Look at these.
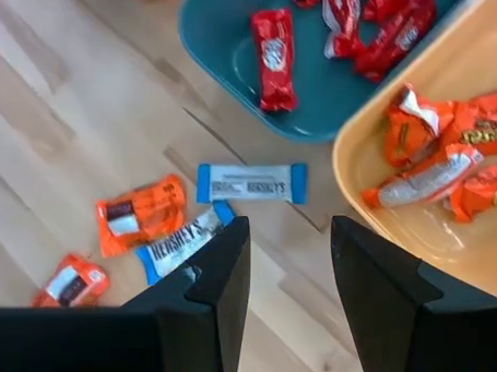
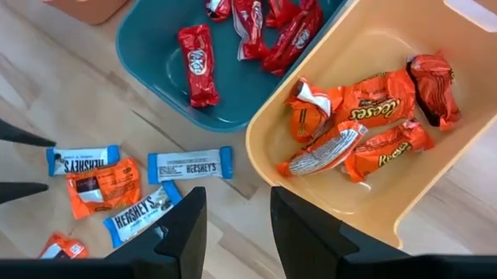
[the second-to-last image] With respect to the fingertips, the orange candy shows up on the left side of the frame.
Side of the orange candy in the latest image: right.
